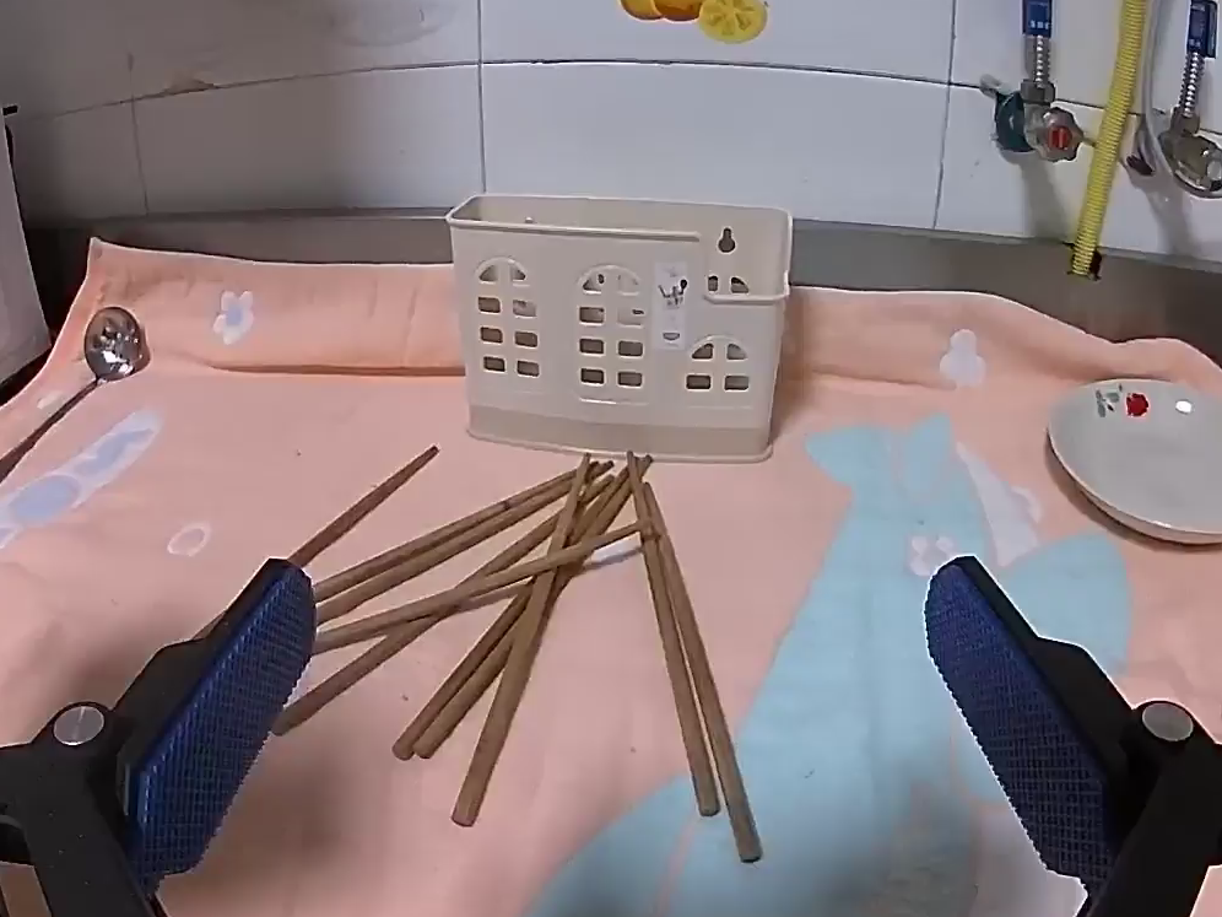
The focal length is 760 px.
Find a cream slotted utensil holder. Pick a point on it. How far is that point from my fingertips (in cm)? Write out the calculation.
Where the fingertips would meet: at (620, 562), depth ≈ 12.9 cm
Cream slotted utensil holder: at (620, 328), depth ≈ 42.2 cm
Ahead = object depth - fingertip depth = 42.2 - 12.9 = 29.3 cm
Right of the fingertips ≈ 0.2 cm
Down from the fingertips ≈ -5.1 cm
Distance = √(ahead² + right² + down²) = √(29.3² + 0.2² + (-5.1)²) = 29.7 cm
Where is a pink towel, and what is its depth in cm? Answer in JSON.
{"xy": [396, 907], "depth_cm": 19.7}
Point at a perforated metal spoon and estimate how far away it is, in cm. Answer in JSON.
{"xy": [70, 395], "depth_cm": 51.0}
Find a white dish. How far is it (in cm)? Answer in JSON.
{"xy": [1175, 459], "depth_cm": 40.6}
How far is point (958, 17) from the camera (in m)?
0.444
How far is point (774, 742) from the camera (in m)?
0.267
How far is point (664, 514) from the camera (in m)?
0.407
